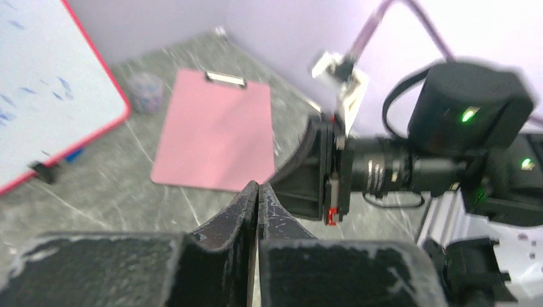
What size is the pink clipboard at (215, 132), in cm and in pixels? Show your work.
Physical size ≈ 21.7 cm
Opposite edges: (164, 125), (273, 140)
Size in the image = √((273 − 164)² + (140 − 125)²) = 110 px
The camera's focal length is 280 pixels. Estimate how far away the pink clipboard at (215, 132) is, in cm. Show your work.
Distance from the camera = focal length × physical size / size in the image = 280 × 21.7 / 110 = 55.2 cm
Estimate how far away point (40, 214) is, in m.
0.381
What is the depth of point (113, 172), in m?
0.447
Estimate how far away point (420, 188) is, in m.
0.255
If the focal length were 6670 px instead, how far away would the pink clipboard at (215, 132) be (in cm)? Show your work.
Distance from the camera = focal length × physical size / size in the image = 6670 × 21.7 / 110 = 1315.8 cm
